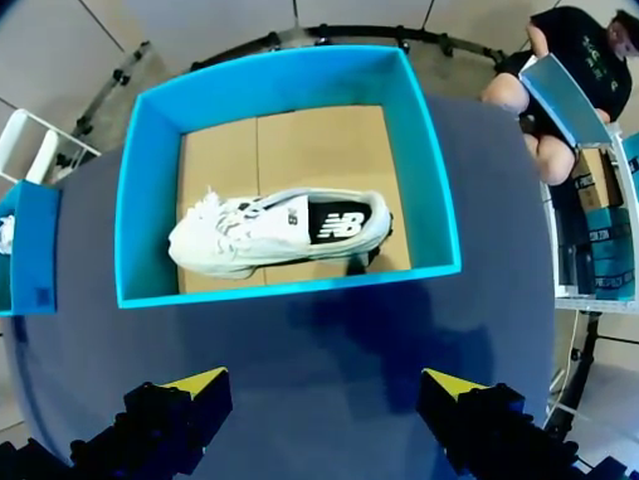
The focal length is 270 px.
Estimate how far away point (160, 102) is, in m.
0.270
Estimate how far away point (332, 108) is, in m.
0.375
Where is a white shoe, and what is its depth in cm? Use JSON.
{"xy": [282, 229], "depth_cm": 26.8}
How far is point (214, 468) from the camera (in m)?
0.366
